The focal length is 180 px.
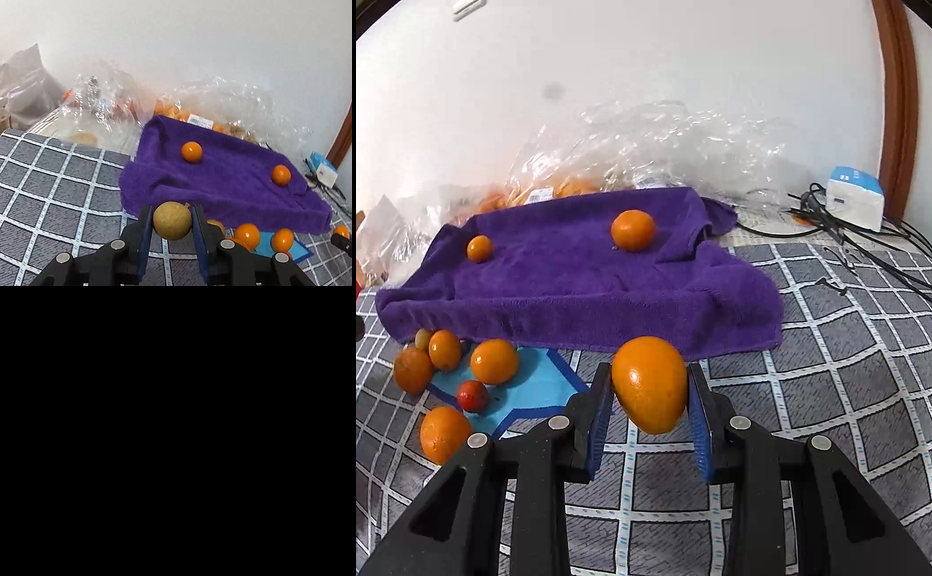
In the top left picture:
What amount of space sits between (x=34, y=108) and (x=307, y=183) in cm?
67.2

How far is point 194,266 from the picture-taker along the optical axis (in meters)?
0.14

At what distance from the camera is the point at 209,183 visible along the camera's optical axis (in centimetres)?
25.7

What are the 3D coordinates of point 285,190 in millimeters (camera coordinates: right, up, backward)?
(223, -90, -312)

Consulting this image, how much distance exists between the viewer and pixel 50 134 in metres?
0.25

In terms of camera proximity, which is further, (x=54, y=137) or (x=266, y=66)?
(x=266, y=66)

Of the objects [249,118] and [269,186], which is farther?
[249,118]

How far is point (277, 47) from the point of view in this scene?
428 millimetres

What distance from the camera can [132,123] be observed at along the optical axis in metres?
0.32

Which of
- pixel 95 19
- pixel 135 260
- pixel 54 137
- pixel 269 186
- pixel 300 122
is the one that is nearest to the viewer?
pixel 135 260

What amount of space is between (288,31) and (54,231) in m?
0.68

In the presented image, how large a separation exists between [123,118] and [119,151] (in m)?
0.08

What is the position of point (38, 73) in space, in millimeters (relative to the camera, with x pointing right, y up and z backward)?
(-336, 186, -334)

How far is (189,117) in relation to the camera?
0.42 m

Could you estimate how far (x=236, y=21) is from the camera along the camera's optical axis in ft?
1.32

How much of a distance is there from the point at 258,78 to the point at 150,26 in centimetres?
33.2

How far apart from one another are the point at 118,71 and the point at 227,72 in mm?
291

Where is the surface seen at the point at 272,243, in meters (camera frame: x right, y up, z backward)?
(0.125, -0.123, -0.182)

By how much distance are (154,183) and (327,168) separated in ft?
1.88

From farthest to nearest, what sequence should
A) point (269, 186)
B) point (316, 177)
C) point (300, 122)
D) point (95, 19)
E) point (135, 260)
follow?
1. point (300, 122)
2. point (316, 177)
3. point (95, 19)
4. point (269, 186)
5. point (135, 260)

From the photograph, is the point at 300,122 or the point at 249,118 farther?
the point at 300,122

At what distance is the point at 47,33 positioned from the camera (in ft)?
1.24

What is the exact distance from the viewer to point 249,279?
0.05 metres
